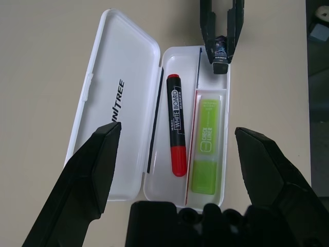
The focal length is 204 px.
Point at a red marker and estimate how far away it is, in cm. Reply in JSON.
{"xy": [175, 132], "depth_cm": 23.4}
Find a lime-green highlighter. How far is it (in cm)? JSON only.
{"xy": [206, 146], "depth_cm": 22.3}
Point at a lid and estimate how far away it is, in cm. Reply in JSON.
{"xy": [115, 102], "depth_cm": 22.0}
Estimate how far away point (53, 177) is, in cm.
27.6
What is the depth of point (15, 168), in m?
0.296
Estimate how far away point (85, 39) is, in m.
0.337
